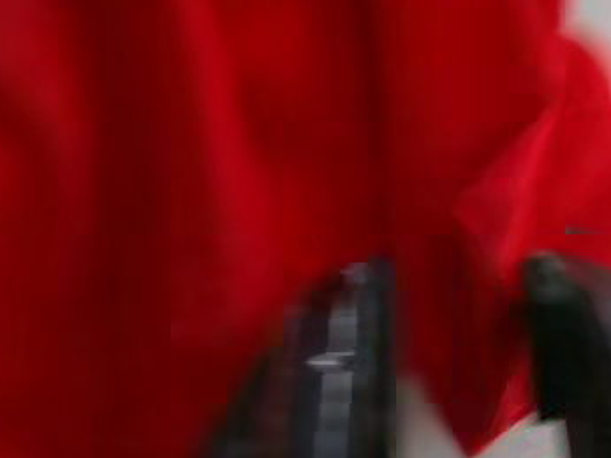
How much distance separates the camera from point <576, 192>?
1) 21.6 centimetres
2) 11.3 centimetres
2
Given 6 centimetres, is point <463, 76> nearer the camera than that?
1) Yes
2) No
2
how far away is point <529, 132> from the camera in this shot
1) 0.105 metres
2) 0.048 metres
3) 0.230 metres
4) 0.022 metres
1
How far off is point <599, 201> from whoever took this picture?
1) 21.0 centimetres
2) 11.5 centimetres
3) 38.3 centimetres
2
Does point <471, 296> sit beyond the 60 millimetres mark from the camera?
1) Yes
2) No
1
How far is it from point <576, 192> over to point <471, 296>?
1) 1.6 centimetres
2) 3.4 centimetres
2
